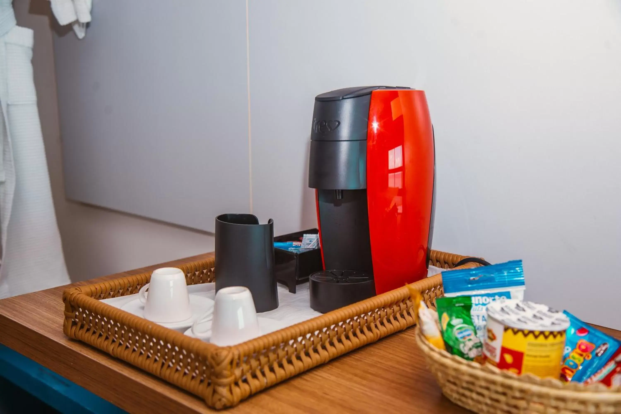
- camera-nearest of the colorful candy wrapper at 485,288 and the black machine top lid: the colorful candy wrapper
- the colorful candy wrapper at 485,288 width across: 92 millimetres
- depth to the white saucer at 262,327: 1055 millimetres
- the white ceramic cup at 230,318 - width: 77 millimetres
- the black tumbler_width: 82 millimetres
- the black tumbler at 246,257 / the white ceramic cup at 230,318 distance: 156 millimetres
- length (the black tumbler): 139 millimetres
